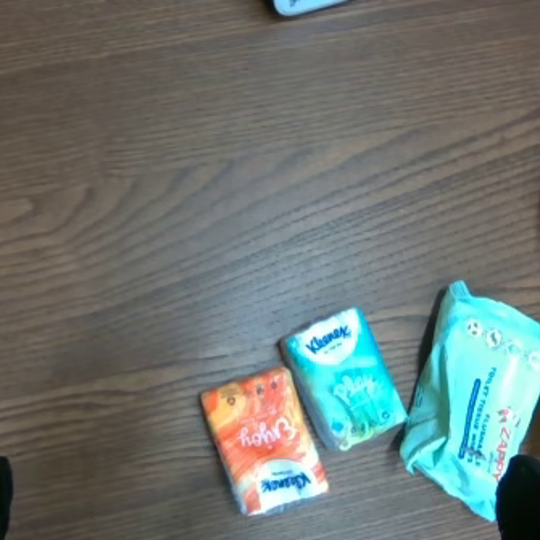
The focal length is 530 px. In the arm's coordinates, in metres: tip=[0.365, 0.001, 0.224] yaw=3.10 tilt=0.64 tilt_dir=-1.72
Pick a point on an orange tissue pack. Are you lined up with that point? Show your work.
Orange tissue pack: at (253, 410)
Going straight down, the gripper lands at: (219, 414)
Error right in the picture ~ 0.020 m
Error up in the picture ~ 0.003 m
Picture right, in the arm's axes = (cos(yaw), sin(yaw)) = (cos(3.10), sin(3.10)) = (-0.999, 0.042)
Picture up, in the arm's axes = (-sin(yaw), cos(yaw)) = (-0.042, -0.999)
Move = error right * picture right + error up * picture up = 0.020 * (-0.999, 0.042) + 0.003 * (-0.042, -0.999) = (-0.020, -0.002) m
Target = tip + move = (0.365, 0.001) + (-0.020, -0.002) = (0.345, -0.001) m
Length of the move = sqrt((-0.020)**2 + (-0.002)**2) = 0.02010 m
Lined up (within 0.02 m)? 0.02010 >= 0.02, so no
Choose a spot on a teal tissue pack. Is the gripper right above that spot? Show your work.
Teal tissue pack: at (332, 353)
Going straight down, the gripper lands at: (219, 414)
Error right in the picture ~ 0.066 m
Error up in the picture ~ 0.035 m
Picture right, in the arm's axes = (cos(yaw), sin(yaw)) = (cos(3.10), sin(3.10)) = (-0.999, 0.042)
Picture up, in the arm's axes = (-sin(yaw), cos(yaw)) = (-0.042, -0.999)
Move = error right * picture right + error up * picture up = 0.066 * (-0.999, 0.042) + 0.035 * (-0.042, -0.999) = (-0.067, -0.032) m
Target = tip + move = (0.365, 0.001) + (-0.067, -0.032) = (0.298, -0.031) m
Length of the move = sqrt((-0.067)**2 + (-0.032)**2) = 0.074 m
Lined up (within 0.02 m)? 0.074 >= 0.02, so no
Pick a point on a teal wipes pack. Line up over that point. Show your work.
Teal wipes pack: at (482, 378)
Going straight down, the gripper lands at: (219, 414)
Error right in the picture ~ 0.159 m
Error up in the picture ~ 0.022 m
Picture right, in the arm's axes = (cos(yaw), sin(yaw)) = (cos(3.10), sin(3.10)) = (-0.999, 0.042)
Picture up, in the arm's axes = (-sin(yaw), cos(yaw)) = (-0.042, -0.999)
Move = error right * picture right + error up * picture up = 0.159 * (-0.999, 0.042) + 0.022 * (-0.042, -0.999) = (-0.160, -0.015) m
Target = tip + move = (0.365, 0.001) + (-0.160, -0.015) = (0.205, -0.014) m
Length of the move = sqrt((-0.160)**2 + (-0.015)**2) = 0.161 m
Already lined up (within 0.02 m)? 0.161 >= 0.02, so no
